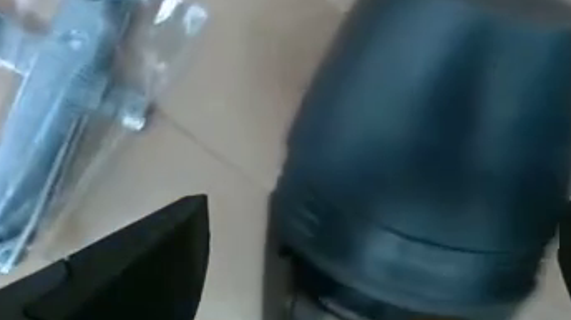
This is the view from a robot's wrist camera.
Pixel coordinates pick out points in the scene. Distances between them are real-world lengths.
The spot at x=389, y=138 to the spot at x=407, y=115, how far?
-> 0.2 inches
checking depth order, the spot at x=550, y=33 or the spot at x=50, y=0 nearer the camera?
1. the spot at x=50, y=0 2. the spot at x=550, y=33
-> 2
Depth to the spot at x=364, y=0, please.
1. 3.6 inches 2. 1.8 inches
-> 1
